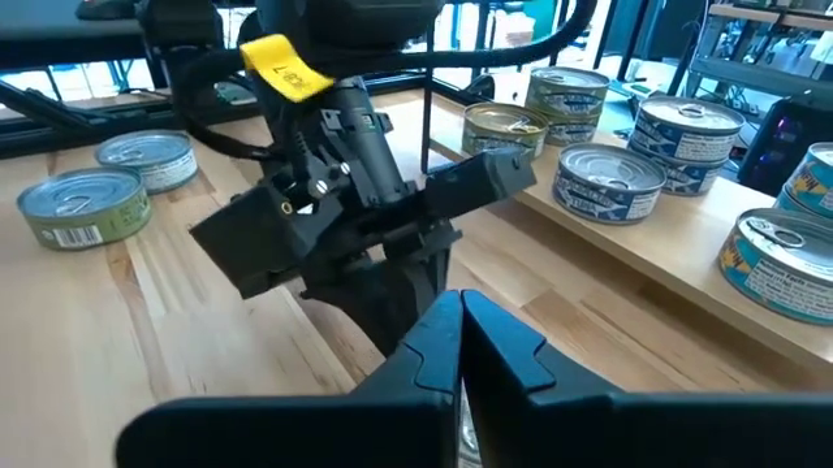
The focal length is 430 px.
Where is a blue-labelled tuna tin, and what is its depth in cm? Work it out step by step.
Position in the image: (608, 182)
Opposite edges: (558, 171), (657, 197)
Span in the image = √((657 - 558)² + (197 - 171)²) = 102 px
Physical span ≈ 7.7 cm
Distance = focal length · physical span / span in the image = 430 · 7.7 / 102 = 32.5 cm
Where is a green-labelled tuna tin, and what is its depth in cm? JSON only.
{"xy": [85, 208], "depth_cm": 33.2}
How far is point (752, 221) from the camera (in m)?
0.29
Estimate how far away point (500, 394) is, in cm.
7.0
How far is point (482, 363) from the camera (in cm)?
8.0
